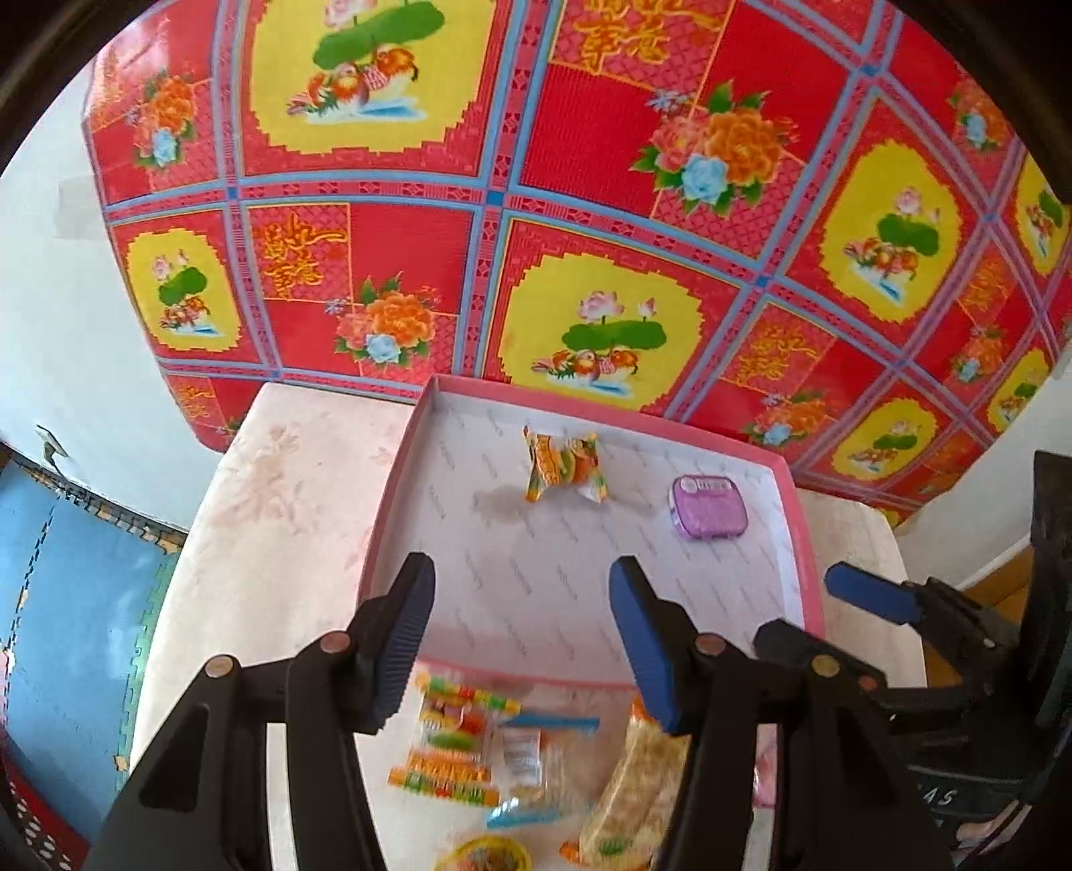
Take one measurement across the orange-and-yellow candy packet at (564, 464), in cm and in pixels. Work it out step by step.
True size ~ 4.3 cm
Edges: (531, 464), (599, 464)
Size in pixels = 599 - 531 = 68 px
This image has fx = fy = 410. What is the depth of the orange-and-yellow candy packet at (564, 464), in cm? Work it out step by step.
Depth = focal length * true size / size in pixels = 410 * 4.3 / 68 = 25.9 cm
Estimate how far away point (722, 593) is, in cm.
23.7
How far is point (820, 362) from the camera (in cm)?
21.6
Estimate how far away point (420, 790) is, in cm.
13.3
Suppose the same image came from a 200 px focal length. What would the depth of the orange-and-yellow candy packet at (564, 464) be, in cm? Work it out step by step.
Depth = focal length * true size / size in pixels = 200 * 4.3 / 68 = 12.6 cm
